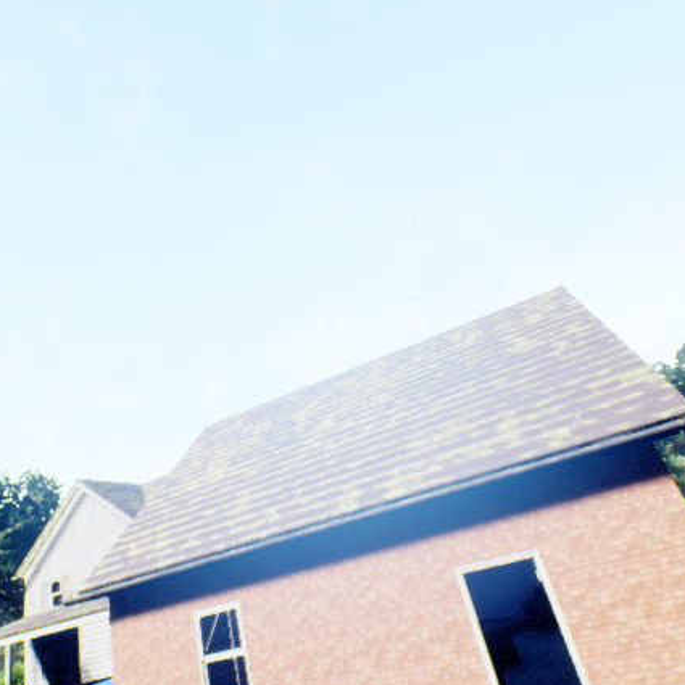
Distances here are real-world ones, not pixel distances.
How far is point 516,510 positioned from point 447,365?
16.1 ft

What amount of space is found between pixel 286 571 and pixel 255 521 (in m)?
1.13

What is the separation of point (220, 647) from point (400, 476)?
24.8 feet

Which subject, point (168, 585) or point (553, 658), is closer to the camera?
point (168, 585)

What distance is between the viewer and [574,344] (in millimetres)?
10500

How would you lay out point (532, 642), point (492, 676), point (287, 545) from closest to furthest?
point (492, 676)
point (287, 545)
point (532, 642)

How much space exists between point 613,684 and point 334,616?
3923mm

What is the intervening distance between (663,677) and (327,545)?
478 centimetres

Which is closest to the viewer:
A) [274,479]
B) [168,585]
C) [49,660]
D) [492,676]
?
[492,676]

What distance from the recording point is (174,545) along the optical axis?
33.3 ft

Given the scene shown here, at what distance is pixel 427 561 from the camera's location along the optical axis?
8.14m

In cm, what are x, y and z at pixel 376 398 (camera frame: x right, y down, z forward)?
(77, 143, 1244)

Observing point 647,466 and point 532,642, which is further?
point 532,642

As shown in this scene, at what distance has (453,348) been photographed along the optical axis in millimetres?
13168

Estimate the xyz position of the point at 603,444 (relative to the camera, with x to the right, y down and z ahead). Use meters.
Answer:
(3.55, 1.44, 7.36)

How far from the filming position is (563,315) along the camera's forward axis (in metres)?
12.0

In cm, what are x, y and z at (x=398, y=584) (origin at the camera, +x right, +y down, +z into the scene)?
(86, 387, 820)

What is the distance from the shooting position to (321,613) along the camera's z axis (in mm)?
8508

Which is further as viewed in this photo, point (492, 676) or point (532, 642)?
point (532, 642)

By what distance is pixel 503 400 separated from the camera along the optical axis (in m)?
9.69

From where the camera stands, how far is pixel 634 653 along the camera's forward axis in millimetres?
6910

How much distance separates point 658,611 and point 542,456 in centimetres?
228

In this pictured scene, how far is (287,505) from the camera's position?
31.6 feet
